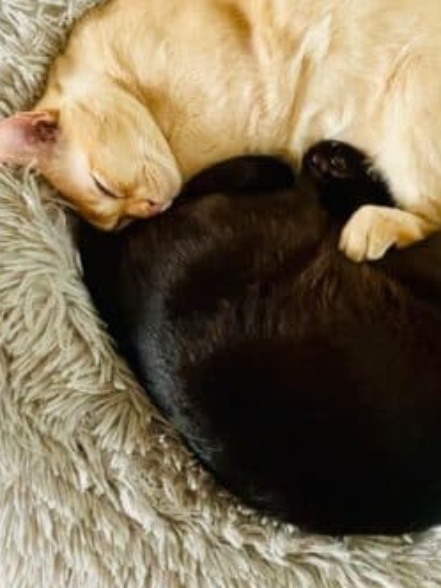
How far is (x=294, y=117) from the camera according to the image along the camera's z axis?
1100 mm

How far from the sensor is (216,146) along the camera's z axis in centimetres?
109

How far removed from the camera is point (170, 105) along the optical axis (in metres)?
1.06

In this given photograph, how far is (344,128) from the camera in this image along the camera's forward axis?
3.57ft

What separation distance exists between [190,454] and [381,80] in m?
0.38

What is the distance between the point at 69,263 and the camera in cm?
105

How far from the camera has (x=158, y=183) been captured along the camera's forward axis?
103 centimetres

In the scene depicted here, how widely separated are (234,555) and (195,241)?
0.27 m

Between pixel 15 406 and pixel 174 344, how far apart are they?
15cm

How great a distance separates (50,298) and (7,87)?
0.21 metres

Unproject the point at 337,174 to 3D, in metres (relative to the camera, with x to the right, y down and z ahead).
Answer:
(0.11, -0.11, 1.08)

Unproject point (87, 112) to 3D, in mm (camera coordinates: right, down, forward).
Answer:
(-117, -160, 1014)

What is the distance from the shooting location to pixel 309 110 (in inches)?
42.9

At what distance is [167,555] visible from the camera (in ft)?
3.21

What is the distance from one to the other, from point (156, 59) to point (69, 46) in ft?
0.30

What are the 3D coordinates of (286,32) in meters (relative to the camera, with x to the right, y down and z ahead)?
(0.06, -0.24, 1.06)

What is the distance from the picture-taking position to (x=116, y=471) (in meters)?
1.00

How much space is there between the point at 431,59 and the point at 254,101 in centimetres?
17
